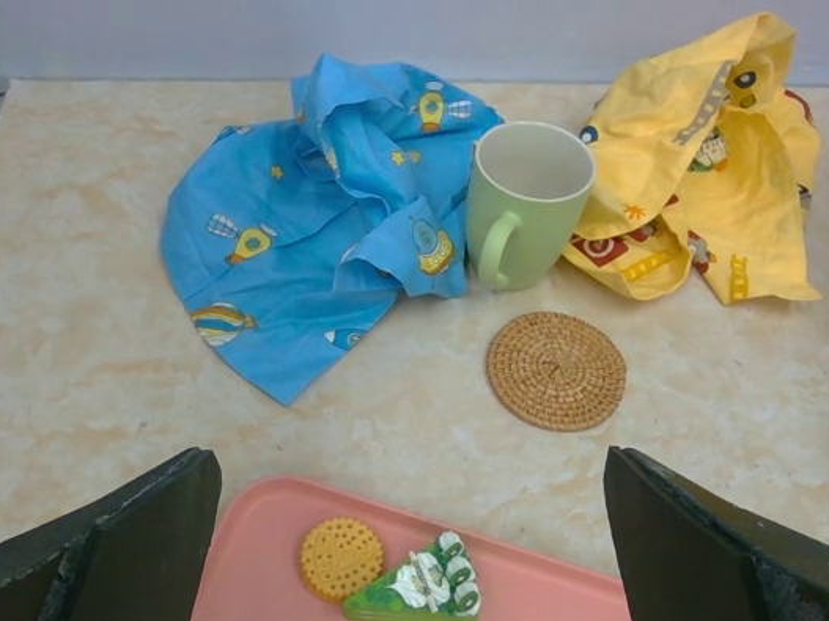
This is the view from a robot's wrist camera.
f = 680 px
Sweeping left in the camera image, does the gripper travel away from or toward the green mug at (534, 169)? Away from
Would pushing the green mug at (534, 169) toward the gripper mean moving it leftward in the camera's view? Yes
